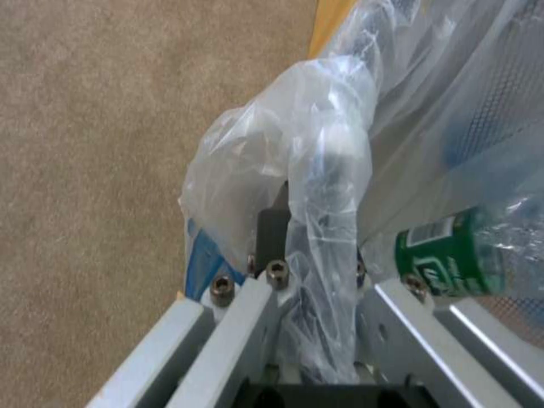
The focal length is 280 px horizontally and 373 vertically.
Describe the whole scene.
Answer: A gripper with silver metal fingers is reaching toward crumpled clear plastic over a brown carpet. A clear bottle with a green label lies on the right, near a mesh surface. Something blue and something yellow-orange are partly visible behind the plastic.
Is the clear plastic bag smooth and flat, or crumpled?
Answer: The clear plastic bag is crumpled.
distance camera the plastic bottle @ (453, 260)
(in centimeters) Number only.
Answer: 18.7
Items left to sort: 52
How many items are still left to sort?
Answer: There are 52 items left to sort.
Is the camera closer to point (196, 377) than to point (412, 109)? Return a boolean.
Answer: True
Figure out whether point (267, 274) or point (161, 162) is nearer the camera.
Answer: point (267, 274)
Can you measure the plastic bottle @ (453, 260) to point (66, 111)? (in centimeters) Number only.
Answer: 52.6
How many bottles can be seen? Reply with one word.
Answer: One
